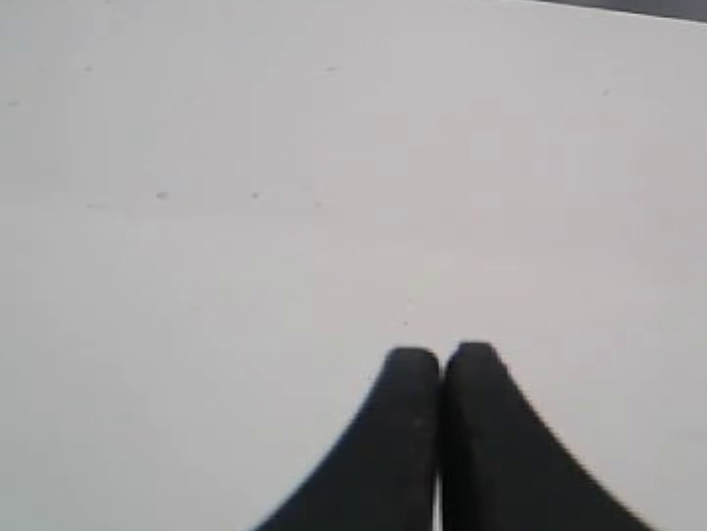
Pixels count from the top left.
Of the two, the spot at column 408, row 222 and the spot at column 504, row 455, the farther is the spot at column 408, row 222.
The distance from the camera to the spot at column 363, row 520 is 0.077 meters.
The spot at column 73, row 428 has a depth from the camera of 0.349 meters.
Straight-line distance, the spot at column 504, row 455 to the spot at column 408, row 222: 0.362 meters.
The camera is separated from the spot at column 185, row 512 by 0.323 meters.
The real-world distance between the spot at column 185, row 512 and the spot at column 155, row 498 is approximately 0.011 meters.
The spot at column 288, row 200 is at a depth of 0.458 meters.
